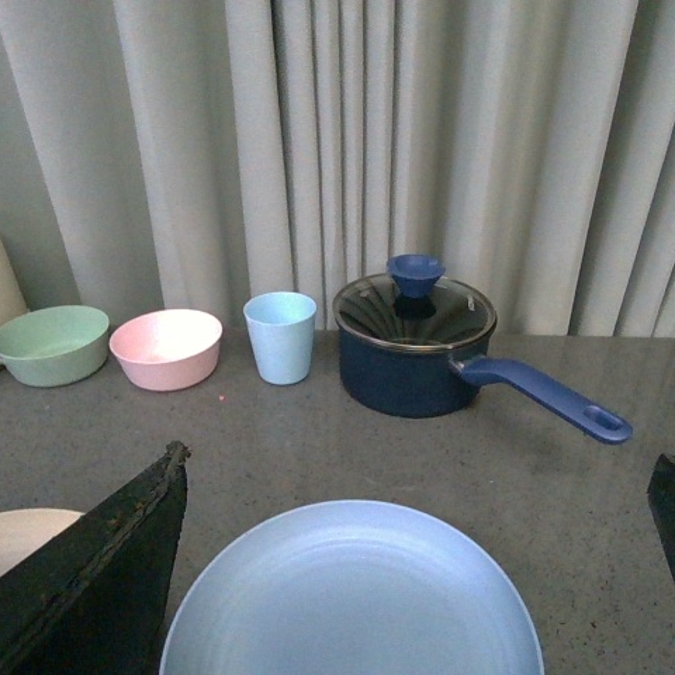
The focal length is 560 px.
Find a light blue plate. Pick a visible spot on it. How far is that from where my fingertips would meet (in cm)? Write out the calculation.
Where the fingertips would meet: at (411, 470), depth ≈ 10.0 cm
Light blue plate: at (352, 596), depth ≈ 38.9 cm
Forward = object depth − fingertip depth = 38.9 − 10.0 = 28.9 cm
Right of the fingertips ≈ -1.9 cm
Down from the fingertips ≈ 15.4 cm
Total distance = √(forward² + right² + down²) = √(28.9² + (-1.9)² + 15.4²) = 32.8 cm
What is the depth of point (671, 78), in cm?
55.9
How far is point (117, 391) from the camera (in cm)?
60.5
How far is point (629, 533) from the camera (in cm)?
45.2
